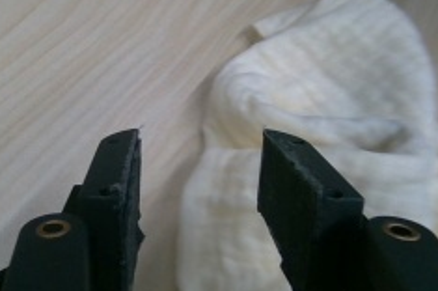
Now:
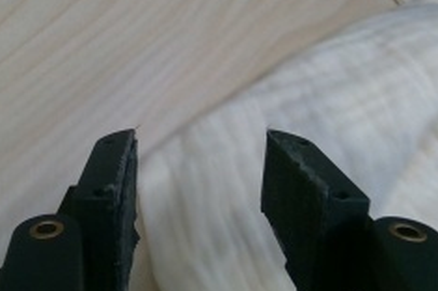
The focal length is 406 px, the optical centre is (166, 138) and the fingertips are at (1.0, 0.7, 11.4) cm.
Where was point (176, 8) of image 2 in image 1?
[137, 15]
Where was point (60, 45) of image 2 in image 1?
[15, 57]
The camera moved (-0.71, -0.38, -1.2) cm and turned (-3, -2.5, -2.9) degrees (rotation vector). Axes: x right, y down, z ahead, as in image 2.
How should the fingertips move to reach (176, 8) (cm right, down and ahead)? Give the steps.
In image 1: (137, 15)
Lens distortion: small
With the camera's turn undone = (137, 15) rotated by (3, 2.5, 2.9) degrees = (161, -9)
Parallax in y = -9 - 8 = -17 px
Pixels from centre = -9 - 138 = -147 px
Depth = (focal length * move down - pixels from centre * move ahead) / parallax = (406 * (-0.38) - (-147) * (-1.2)) / (-17) = (-154.28 - 176.4) / (-17) = -330.68 / (-17) = 19.5 cm
Right of the camera = (x - centre x) * depth / focal length = (176 - 166) * 19.5 / 406 = 0.5 cm
Down from the camera = (y - centre y) * depth / focal length = (8 - 138) * 19.5 / 406 = -6.2 cm
From the fingertips = (right, down, depth) - fingertips = (0.5, -6.2, 19.5) - (1.0, 0.7, 11.4) = (-0.5, -6.9, 8.1) cm
If I closed now, would that point be between the fingertips? no
